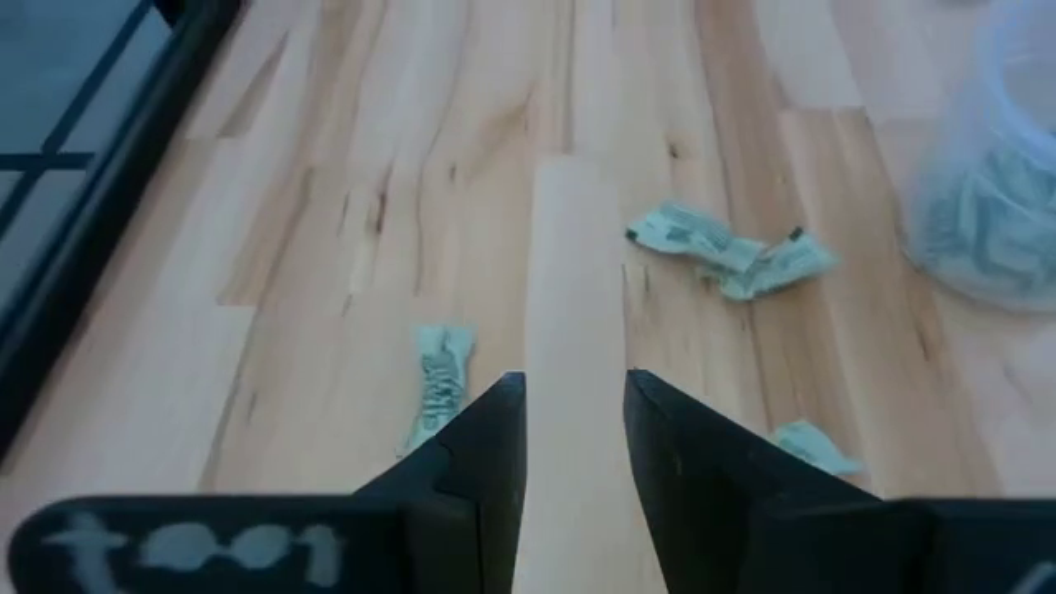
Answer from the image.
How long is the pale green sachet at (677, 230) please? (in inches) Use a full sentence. The real-world length of the pale green sachet at (677, 230) comes to approximately 2.1 inches.
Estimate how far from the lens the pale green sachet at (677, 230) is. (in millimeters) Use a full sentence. Seen from the camera, the pale green sachet at (677, 230) lies at a depth of 242 millimeters.
